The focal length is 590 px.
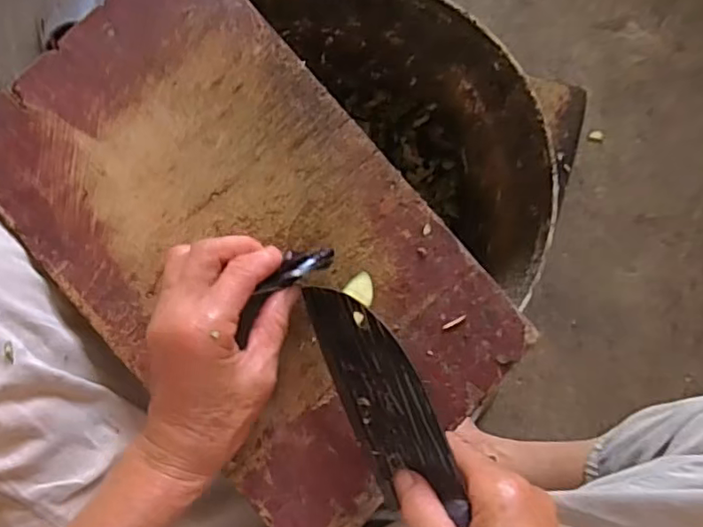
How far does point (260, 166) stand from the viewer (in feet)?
1.242

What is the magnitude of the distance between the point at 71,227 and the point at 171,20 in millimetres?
149

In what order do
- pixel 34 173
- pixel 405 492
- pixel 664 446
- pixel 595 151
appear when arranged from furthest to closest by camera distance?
pixel 595 151 → pixel 664 446 → pixel 34 173 → pixel 405 492

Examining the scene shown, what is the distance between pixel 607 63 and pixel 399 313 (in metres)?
0.546

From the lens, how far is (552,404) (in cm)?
77.6

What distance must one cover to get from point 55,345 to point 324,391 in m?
0.178

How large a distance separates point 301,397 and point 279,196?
5.14 inches

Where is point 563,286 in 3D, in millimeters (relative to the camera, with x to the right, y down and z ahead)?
(255, 29, 776)

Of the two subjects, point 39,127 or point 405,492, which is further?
point 39,127

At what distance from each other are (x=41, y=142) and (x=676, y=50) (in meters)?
0.734

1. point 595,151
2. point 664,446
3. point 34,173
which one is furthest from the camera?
point 595,151

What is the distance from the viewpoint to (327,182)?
15.01 inches

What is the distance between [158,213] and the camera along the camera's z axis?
372 millimetres

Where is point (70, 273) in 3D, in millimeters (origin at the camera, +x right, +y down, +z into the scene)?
(-185, 6, 365)

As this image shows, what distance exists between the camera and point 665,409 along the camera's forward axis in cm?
47.2

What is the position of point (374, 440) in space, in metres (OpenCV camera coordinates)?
(0.011, 0.106, 0.355)

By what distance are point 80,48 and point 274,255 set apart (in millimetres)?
192

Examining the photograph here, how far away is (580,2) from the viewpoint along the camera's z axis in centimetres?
76.5

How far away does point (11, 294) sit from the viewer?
34.6 cm

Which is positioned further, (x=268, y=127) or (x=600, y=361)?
(x=600, y=361)

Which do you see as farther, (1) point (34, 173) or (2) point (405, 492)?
(1) point (34, 173)

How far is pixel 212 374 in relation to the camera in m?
0.305

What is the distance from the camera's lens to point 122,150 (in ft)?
1.213
